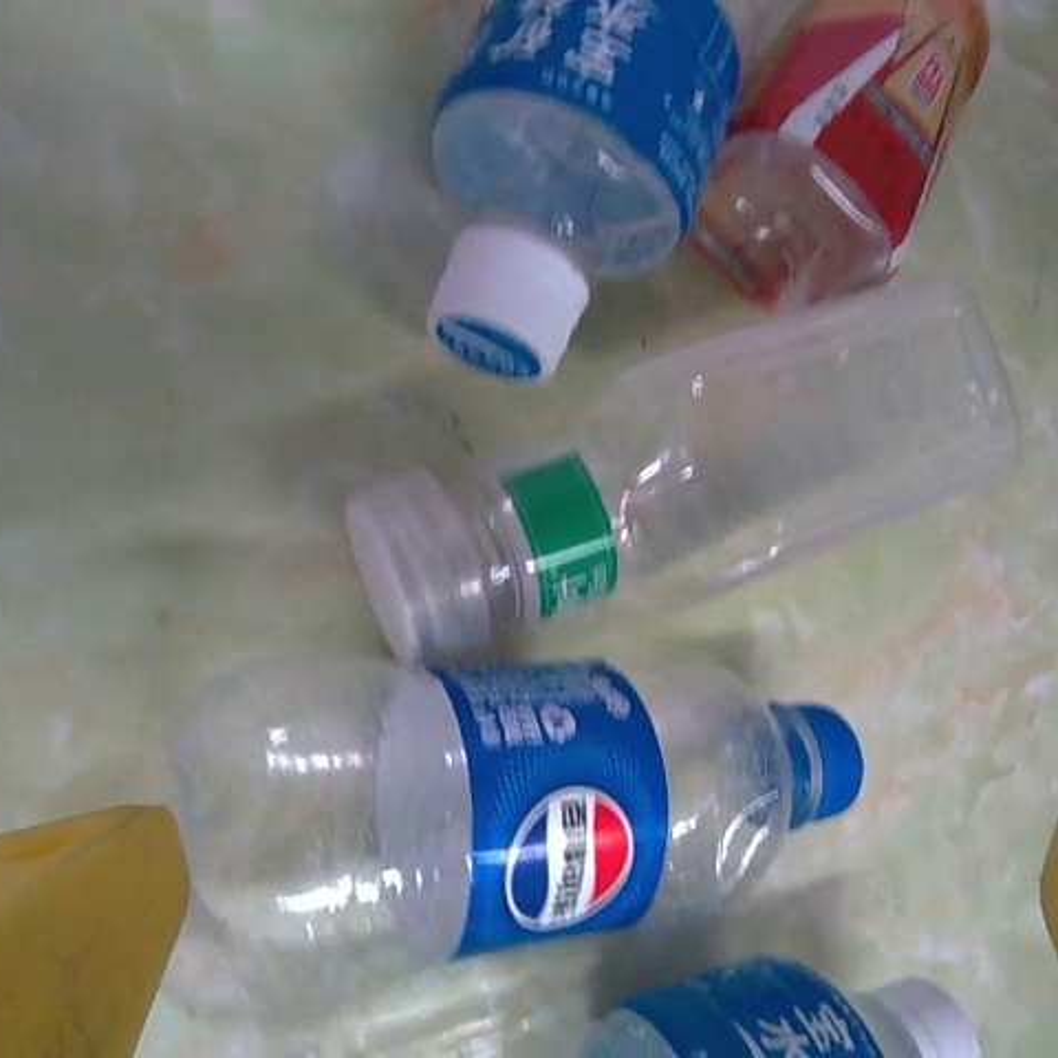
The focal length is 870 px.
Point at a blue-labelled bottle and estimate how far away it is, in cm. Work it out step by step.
Pixel: (585, 111)
Endpoints: (443, 94), (695, 211)
Size in the image = √((695 - 443)² + (211 - 94)²) = 278 px
True size ≈ 5.9 cm
Depth = focal length × true size / size in the image = 870 × 5.9 / 278 = 18.5 cm
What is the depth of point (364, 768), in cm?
14.9
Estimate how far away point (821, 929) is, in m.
0.253
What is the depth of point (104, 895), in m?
0.077
